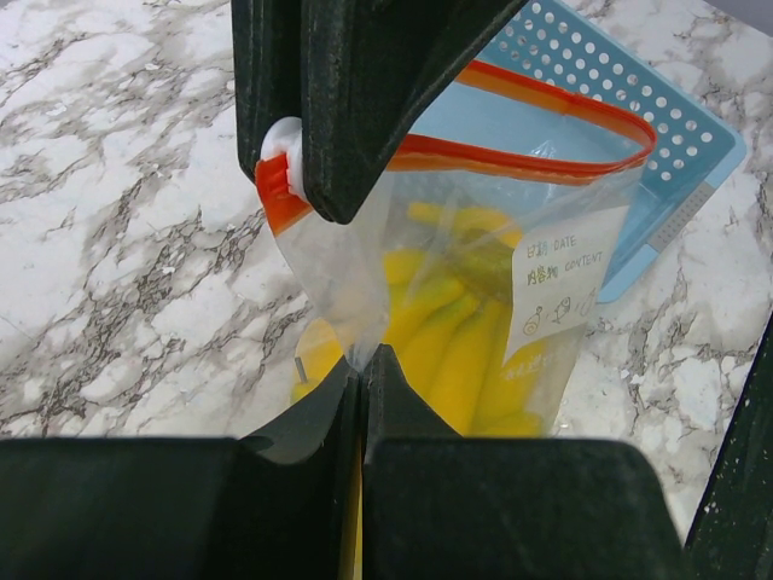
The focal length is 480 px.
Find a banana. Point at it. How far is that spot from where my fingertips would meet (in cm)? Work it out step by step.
Where the fingertips would meet: pixel (367, 355), depth ≈ 14.9 cm
Banana: pixel (452, 398), depth ≈ 27.8 cm
Forward = object depth - fingertip depth = 27.8 - 14.9 = 12.9 cm
Right of the fingertips ≈ 4.3 cm
Down from the fingertips ≈ 4.1 cm
Straight-line distance = √(forward² + right² + down²) = √(12.9² + 4.3² + 4.1²) = 14.2 cm
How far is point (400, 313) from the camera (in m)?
0.300
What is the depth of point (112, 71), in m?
0.408
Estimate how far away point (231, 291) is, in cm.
34.2
